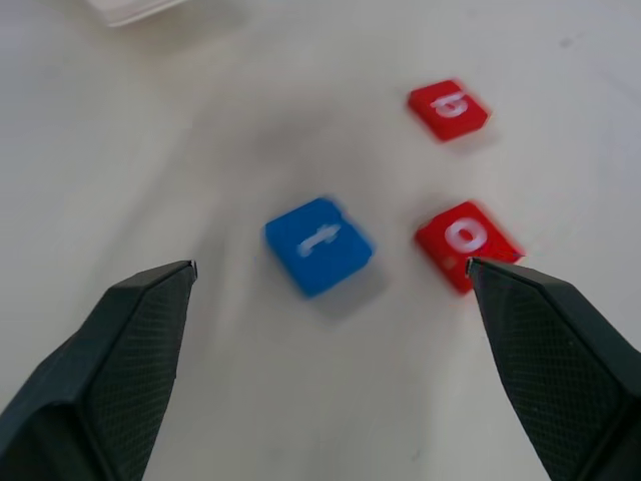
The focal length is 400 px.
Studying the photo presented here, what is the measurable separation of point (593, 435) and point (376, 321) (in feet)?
0.276

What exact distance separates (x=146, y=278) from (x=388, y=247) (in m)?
0.099

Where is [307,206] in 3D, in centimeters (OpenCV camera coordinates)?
(-0.3, -1.3, 15.1)

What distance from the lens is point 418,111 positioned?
196mm

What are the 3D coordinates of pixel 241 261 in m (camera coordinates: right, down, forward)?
(-0.028, 0.008, 0.149)

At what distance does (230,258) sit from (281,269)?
2.0 centimetres

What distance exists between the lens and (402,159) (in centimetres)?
18.3

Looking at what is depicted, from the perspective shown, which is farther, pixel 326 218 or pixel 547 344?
pixel 326 218

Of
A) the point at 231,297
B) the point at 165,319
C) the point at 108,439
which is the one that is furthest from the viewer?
the point at 231,297

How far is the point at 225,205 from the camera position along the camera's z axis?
161 mm

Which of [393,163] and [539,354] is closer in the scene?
[539,354]

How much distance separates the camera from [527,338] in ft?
0.252

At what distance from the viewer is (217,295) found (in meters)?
0.142

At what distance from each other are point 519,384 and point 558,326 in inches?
0.75

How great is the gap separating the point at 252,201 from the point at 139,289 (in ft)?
0.303

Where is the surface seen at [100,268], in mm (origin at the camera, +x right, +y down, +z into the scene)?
(-77, 10, 141)

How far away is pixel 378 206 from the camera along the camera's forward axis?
0.168 m

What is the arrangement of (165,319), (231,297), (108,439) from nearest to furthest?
(108,439)
(165,319)
(231,297)

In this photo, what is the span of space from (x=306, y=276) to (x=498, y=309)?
0.065 meters

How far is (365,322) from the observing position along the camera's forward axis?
0.141 metres

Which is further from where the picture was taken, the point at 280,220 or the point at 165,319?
the point at 280,220

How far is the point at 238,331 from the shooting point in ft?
0.444

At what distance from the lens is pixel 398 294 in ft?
0.485
